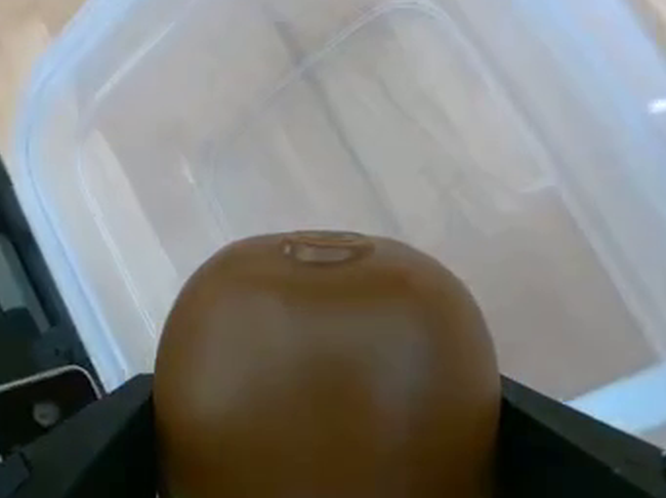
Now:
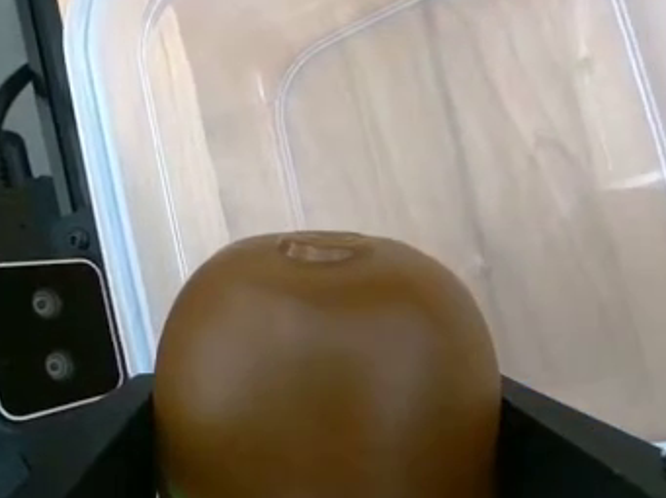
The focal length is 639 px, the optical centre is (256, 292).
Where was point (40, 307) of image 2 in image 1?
[42, 418]
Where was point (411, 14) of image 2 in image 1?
[299, 84]
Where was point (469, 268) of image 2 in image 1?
hidden
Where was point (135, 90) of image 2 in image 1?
[82, 205]
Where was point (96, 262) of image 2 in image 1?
[82, 364]
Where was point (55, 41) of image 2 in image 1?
[2, 182]
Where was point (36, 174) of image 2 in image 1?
[5, 308]
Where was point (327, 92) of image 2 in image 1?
[247, 166]
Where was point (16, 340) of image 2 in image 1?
hidden
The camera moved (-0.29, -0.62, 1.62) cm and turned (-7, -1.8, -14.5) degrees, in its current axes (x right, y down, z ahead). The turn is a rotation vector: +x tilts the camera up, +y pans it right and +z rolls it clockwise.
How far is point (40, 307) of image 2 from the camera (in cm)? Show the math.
Match in image 1: (42, 418)
Lens distortion: small
Corrected for the turn = (42, 418) rotated by (7, 1.8, 14.5) degrees = (52, 285)
Parallax in y = 285 - 307 = -22 px
Pixels from centre = 285 - 292 = -7 px
Depth = (focal length × move down - pixels from centre × move ahead) / parallax = (639 × (-0.62) - (-7) × 1.62) / (-22) = (-396.18 - (-11.34)) / (-22) = -384.84 / (-22) = 17.5 cm
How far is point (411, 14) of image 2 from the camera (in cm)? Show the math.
Match in image 1: (299, 84)
Lens distortion: small
Corrected for the turn = (299, 84) rotated by (7, 1.8, 14.5) degrees = (385, 15)
Parallax in x = 385 - 411 = -26 px
Pixels from centre = 385 - 256 = 129 px
Depth = (focal length × move right - pixels from centre × move ahead) / parallax = (639 × (-0.29) - 129 × 1.62) / (-26) = (-185.31 - 208.98) / (-26) = -394.29 / (-26) = 15.2 cm
